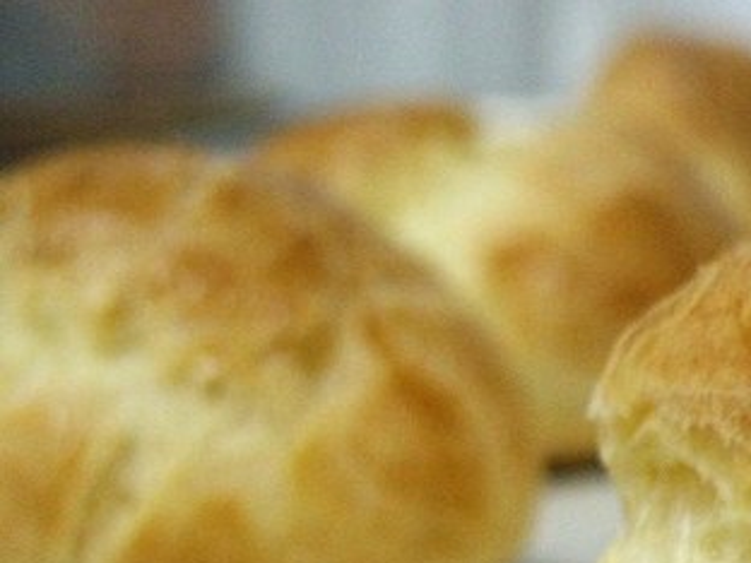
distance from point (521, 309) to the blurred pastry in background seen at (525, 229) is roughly 1.1 centimetres
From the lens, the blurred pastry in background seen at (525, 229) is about 41.7 centimetres away.
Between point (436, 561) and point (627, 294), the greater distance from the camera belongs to point (627, 294).
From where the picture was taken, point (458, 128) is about 42.9 centimetres away.
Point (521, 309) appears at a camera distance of 41.3 centimetres.
